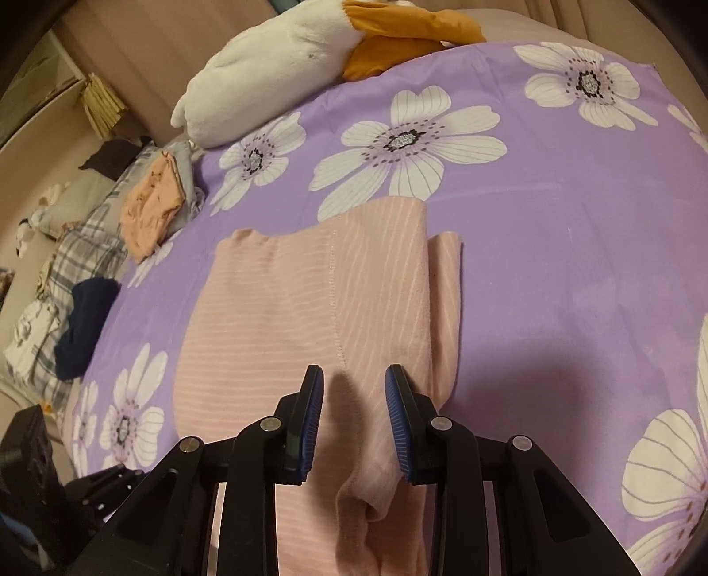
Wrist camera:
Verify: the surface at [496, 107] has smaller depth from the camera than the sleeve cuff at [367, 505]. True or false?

False

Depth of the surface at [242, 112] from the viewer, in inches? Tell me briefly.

The surface at [242, 112] sits about 15 in away.

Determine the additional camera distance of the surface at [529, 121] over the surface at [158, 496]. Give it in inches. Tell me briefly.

by 7 in

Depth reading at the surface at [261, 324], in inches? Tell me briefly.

The camera is 7 in from the surface at [261, 324].

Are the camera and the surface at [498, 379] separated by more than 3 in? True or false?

True

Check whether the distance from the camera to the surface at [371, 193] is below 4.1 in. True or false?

False

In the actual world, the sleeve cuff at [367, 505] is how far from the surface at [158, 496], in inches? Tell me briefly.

~3 in

